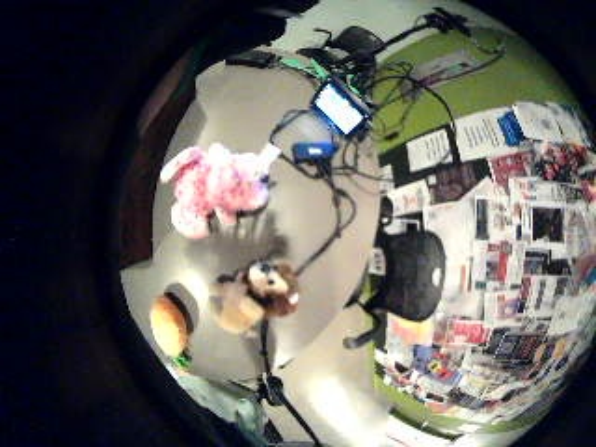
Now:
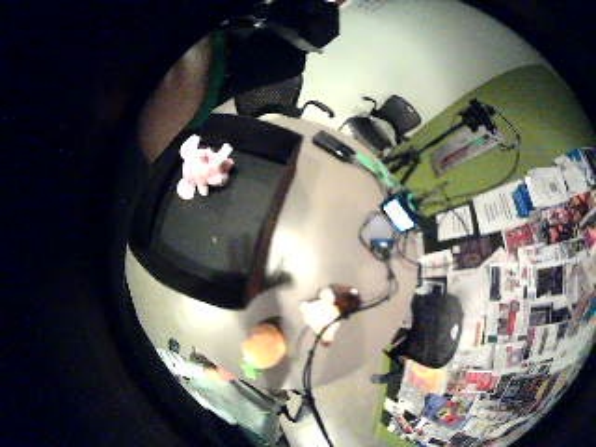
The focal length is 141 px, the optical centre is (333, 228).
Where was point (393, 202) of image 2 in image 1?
[328, 89]
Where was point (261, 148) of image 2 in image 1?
out of view
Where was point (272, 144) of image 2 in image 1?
out of view
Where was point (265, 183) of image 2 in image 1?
out of view
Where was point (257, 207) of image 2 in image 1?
out of view
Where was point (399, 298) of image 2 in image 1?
[357, 237]
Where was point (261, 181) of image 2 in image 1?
out of view
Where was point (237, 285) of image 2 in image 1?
out of view
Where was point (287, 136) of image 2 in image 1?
out of view
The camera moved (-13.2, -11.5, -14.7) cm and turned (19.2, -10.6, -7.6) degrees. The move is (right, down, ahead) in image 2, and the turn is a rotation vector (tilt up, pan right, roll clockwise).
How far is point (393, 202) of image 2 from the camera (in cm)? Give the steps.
Match in image 1: (328, 89)
Lens distortion: too large to triangulate
Depth by eye ~ 42.9 cm
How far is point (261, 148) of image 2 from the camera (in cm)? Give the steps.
Match in image 1: out of view, so can't triangulate
Depth by eye ~ 32.1 cm
